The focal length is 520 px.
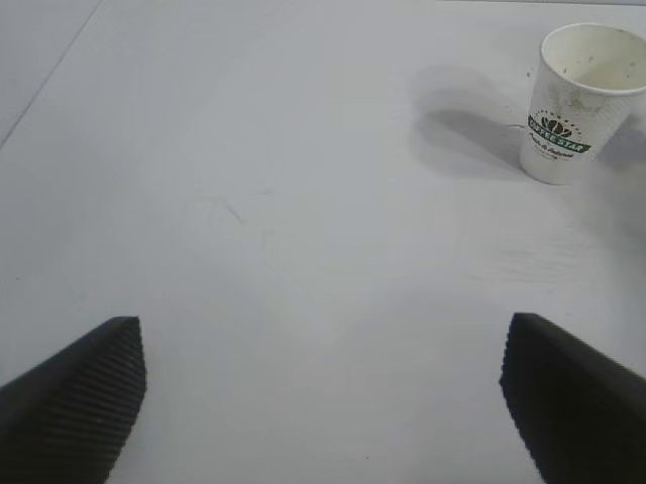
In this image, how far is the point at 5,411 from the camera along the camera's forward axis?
0.079 metres

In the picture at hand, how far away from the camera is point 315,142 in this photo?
0.513 meters

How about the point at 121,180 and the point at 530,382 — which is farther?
the point at 121,180

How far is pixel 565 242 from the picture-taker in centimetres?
43.7

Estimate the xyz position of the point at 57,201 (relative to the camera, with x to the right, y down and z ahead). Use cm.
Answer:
(-24.7, -2.5, 47.6)

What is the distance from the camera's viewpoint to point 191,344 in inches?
15.38

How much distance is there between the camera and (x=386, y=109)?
1.770 ft

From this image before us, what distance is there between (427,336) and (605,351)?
127mm

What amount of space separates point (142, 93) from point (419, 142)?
299 mm

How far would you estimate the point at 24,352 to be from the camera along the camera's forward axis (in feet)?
1.282

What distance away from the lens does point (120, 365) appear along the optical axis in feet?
0.358

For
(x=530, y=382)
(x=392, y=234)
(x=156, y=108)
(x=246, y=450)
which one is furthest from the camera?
(x=156, y=108)

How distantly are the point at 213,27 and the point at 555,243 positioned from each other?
45.7 cm

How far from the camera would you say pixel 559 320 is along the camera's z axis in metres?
0.396

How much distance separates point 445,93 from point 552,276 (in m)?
0.233

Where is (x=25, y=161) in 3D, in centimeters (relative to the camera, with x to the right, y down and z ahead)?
(-29.2, -6.4, 50.5)

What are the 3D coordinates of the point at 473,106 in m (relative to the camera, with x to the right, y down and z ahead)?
(0.149, -0.126, 0.539)

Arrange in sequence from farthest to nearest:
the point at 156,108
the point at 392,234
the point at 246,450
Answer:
the point at 156,108
the point at 392,234
the point at 246,450

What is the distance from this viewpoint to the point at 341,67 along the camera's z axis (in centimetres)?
58.1

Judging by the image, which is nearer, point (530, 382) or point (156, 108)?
point (530, 382)

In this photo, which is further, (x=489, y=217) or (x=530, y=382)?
(x=489, y=217)

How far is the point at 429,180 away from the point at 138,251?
0.264 m

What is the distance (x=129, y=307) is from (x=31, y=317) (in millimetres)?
75
